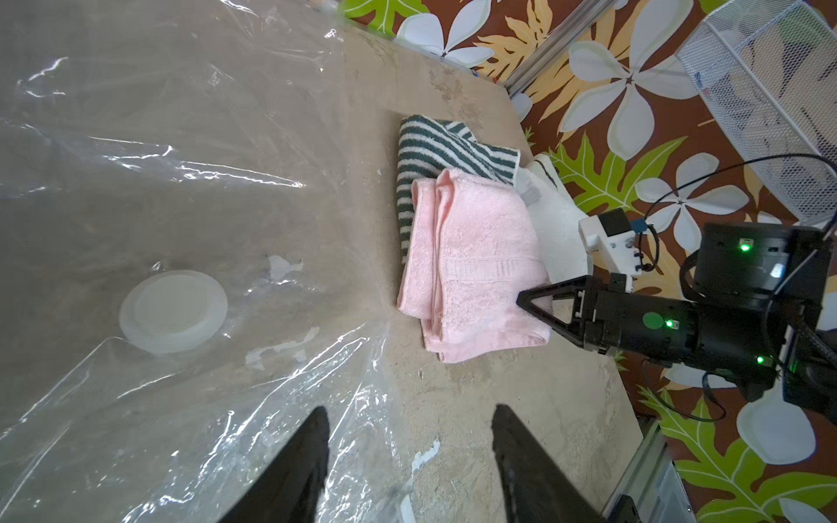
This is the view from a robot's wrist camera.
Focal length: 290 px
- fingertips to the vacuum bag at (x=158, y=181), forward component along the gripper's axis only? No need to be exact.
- In the pointing direction, the distance still to close between the jaws and the vacuum bag at (x=158, y=181) is 16 cm.
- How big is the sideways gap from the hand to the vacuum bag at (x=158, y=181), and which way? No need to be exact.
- In the left-right direction, the vacuum bag at (x=158, y=181) is displaced from the claw by 20 cm to the left.
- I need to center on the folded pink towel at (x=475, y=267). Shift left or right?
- In the photo, the folded pink towel at (x=475, y=267) is found to the right of the gripper.
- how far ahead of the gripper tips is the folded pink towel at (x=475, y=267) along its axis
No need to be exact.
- For the fingertips to be even with the folded pink towel at (x=475, y=267), the arm must advance 22 cm.
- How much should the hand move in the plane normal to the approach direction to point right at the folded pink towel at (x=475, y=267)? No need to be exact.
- In gripper coordinates, pointing the fingers straight at the folded pink towel at (x=475, y=267) calls for a shift of 7 cm to the right and 7 cm down.
